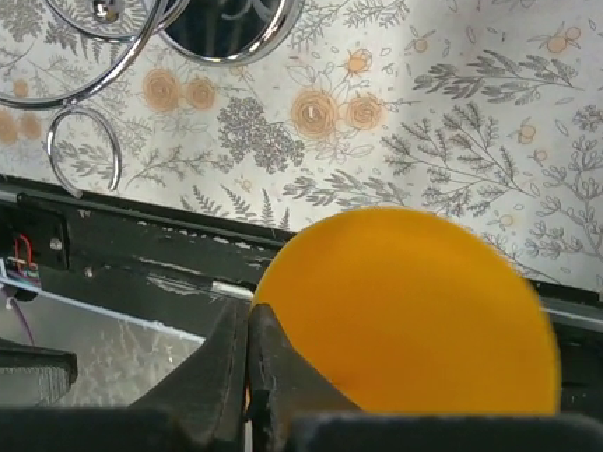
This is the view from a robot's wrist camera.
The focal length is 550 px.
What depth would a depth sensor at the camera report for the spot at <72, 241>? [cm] About 60.5 centimetres.
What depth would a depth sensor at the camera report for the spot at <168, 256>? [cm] About 56.7 centimetres.
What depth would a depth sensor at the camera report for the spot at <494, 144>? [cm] About 42.3 centimetres.
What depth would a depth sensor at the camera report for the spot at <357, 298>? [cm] About 17.5 centimetres.
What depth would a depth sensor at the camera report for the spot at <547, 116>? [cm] About 40.4 centimetres.
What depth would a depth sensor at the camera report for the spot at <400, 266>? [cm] About 17.6 centimetres.
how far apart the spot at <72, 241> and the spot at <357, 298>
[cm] Straight line: 51.3 centimetres.
